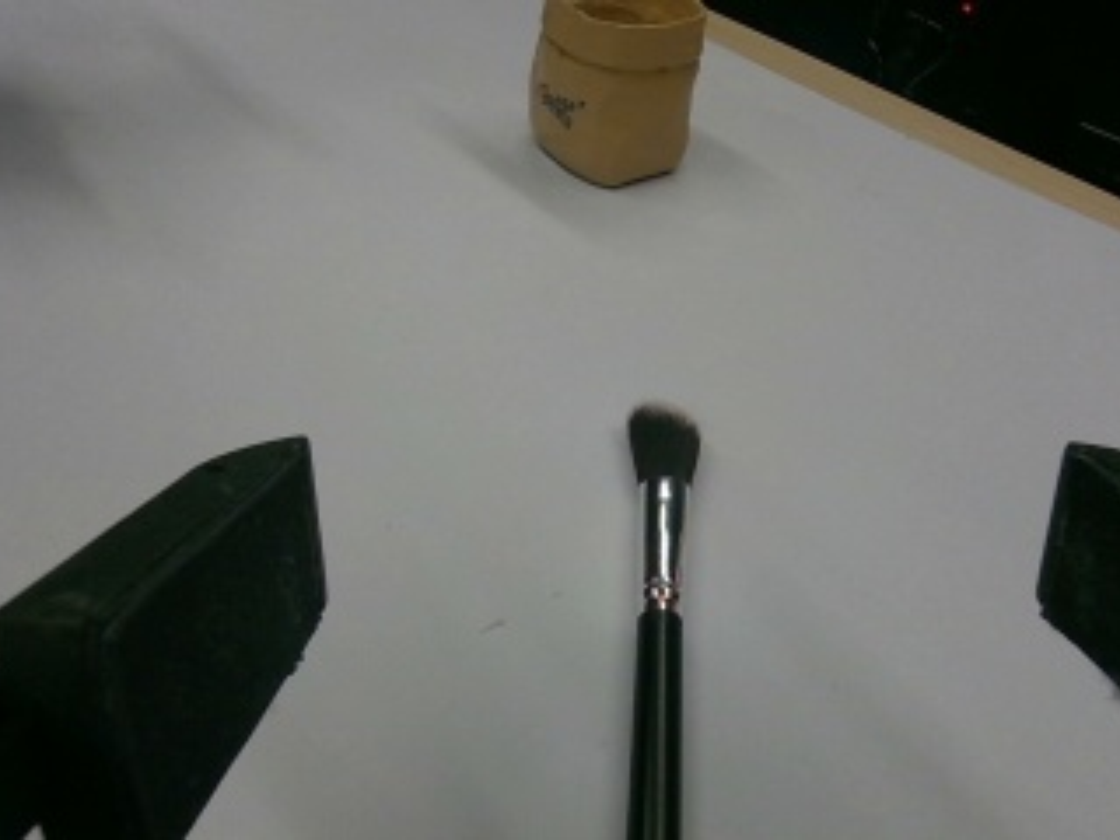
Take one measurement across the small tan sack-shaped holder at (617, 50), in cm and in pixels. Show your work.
Actual size: about 7.9 cm
Edges: (530, 92), (691, 92)
Size in pixels = 691 - 530 = 161 px
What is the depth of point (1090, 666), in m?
0.207
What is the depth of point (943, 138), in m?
0.499
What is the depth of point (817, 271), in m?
0.336
